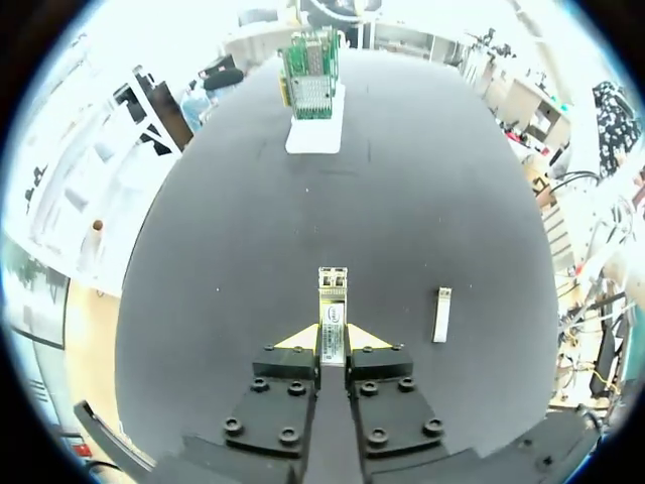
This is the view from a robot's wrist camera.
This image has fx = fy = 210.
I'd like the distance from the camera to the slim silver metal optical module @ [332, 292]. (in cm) Close to 11.1 centimetres.
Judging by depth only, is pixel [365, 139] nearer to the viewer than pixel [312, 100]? no
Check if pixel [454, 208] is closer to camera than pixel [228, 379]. no
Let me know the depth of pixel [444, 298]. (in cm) I'd estimate 19.1 centimetres.
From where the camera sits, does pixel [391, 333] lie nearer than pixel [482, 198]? yes
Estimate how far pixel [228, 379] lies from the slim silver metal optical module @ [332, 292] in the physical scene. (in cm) Around 16.7 centimetres, point to point.
